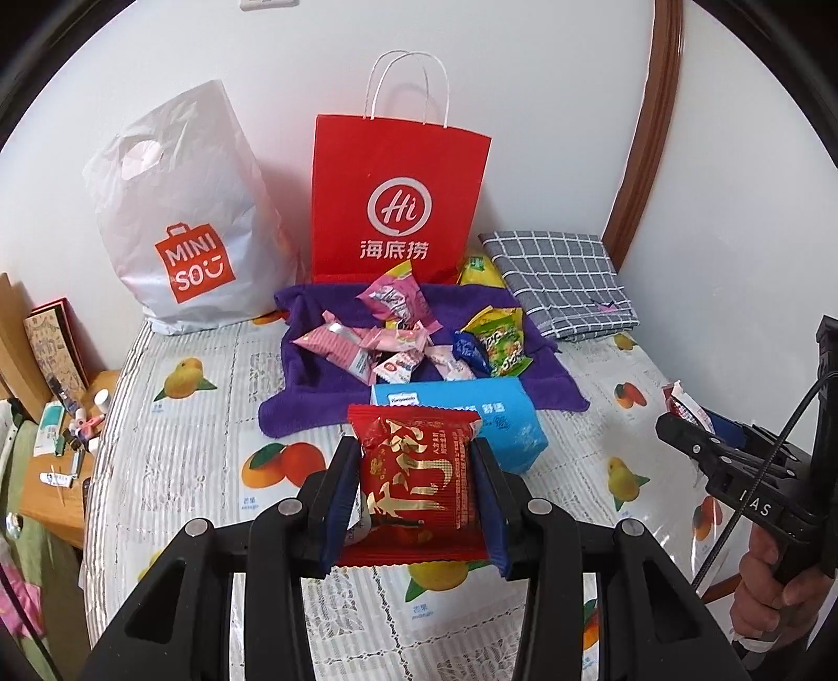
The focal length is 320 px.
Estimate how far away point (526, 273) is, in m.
0.521
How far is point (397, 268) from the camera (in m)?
0.414
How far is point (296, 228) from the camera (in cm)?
47.4
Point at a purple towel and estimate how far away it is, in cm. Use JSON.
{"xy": [318, 393], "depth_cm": 30.0}
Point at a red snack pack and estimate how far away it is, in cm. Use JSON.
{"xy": [417, 493], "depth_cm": 9.5}
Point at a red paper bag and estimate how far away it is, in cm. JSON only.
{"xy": [394, 187], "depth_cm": 36.0}
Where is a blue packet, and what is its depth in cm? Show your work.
Location: (466, 348)
Opposite edges: (453, 339), (489, 362)
Size in pixels = √((489 - 453)² + (362 - 339)²) = 43 px
True size ≈ 5.4 cm
Distance from the camera = focal length × true size / size in pixels = 320 × 5.4 / 43 = 40.2 cm
